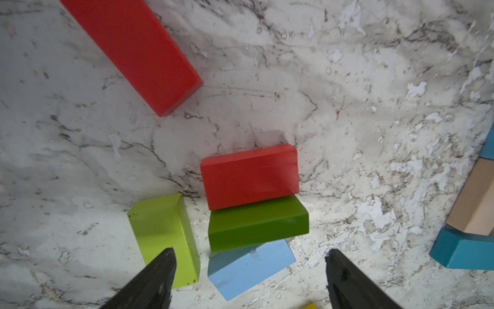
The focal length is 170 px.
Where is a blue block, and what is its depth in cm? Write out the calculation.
Position in the image: (239, 268)
Edges: (213, 283), (285, 241)
Span in the image = √((285 - 213)² + (283 - 241)²) = 83 px
Real span ≈ 6.0 cm
Distance = focal length × real span / span in the image = 170 × 6.0 / 83 = 12.3 cm
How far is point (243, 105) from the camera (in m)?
0.114
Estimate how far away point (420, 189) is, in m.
0.149
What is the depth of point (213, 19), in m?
0.100
